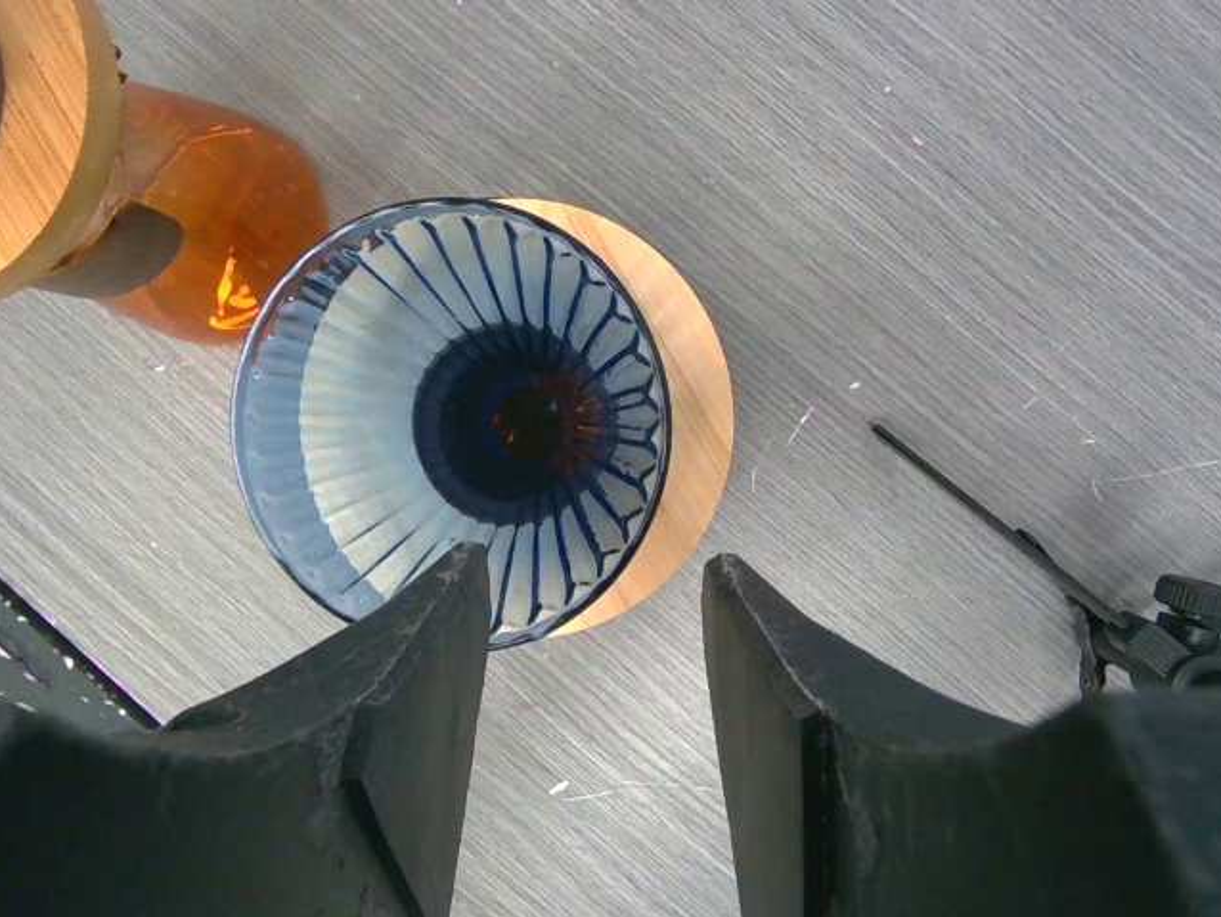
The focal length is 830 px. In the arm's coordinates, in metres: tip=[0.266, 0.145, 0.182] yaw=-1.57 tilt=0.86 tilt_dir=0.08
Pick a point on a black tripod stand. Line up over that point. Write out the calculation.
Black tripod stand: pixel (1202, 649)
Going straight down, the gripper lands at: (605, 553)
Gap right in the image ~ 0.167 m
Gap up in the image ~ -0.036 m
Image right, in the arm's axes = (cos(yaw), sin(yaw)) = (cos(-1.57), sin(-1.57)) = (0.001, -1.000)
Image up, in the arm's axes = (-sin(yaw), cos(yaw)) = (1.000, 0.001)
Move = gap right * image right + gap up * image up = 0.167 * (0.001, -1.000) + (-0.036) * (1.000, 0.001) = (-0.036, -0.167) m
Target = tip + move = (0.266, 0.145) + (-0.036, -0.167) = (0.230, -0.022) m
Distance to move = sqrt((-0.036)**2 + (-0.167)**2) = 0.171 m
Lined up before the move (within 0.02 m)? 0.171 >= 0.02, so no
